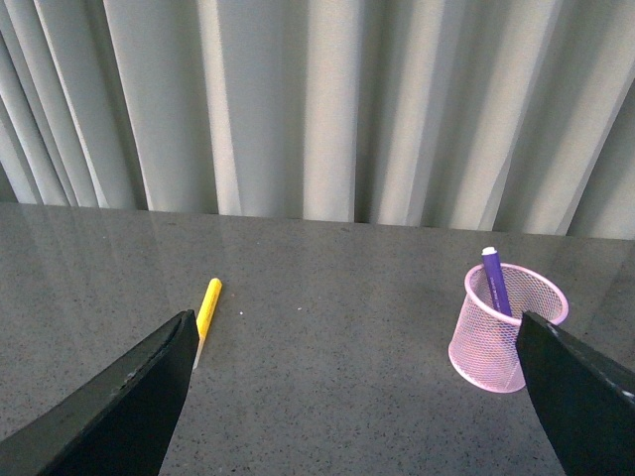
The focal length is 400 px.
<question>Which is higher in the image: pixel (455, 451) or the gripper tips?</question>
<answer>The gripper tips</answer>
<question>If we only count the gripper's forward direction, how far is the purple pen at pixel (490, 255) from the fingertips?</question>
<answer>24.6 cm</answer>
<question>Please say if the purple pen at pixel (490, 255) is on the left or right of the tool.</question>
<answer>Right</answer>
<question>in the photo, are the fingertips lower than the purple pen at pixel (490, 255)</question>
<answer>Yes</answer>
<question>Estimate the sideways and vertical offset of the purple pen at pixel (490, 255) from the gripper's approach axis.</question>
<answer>15.9 cm to the right, 13.1 cm down</answer>
